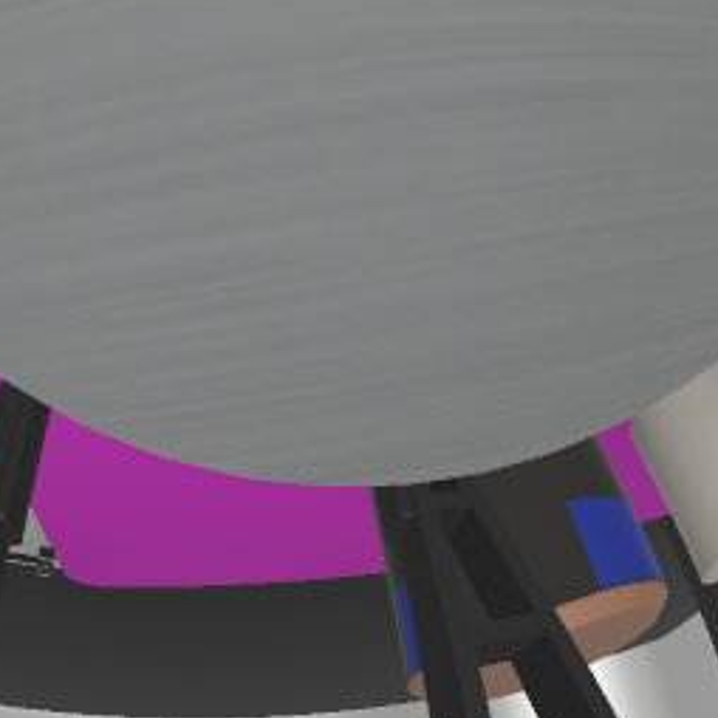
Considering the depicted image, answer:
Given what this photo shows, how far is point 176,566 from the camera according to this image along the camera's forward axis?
0.944 feet

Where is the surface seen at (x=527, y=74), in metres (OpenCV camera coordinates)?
(0.007, -0.010, 0.020)

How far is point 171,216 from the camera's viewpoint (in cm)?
2.0

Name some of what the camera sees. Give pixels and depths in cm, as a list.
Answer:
- bolt (32, 563): 24.6 cm

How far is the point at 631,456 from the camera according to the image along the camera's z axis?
12.00 inches

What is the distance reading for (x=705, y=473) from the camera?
22.8 cm

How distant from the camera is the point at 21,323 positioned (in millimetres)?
22

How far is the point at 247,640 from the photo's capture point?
8.199ft

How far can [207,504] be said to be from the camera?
0.250 m

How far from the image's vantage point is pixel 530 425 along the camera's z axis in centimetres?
3.5

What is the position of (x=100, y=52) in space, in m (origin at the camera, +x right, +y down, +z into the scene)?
(-0.008, -0.010, 0.016)
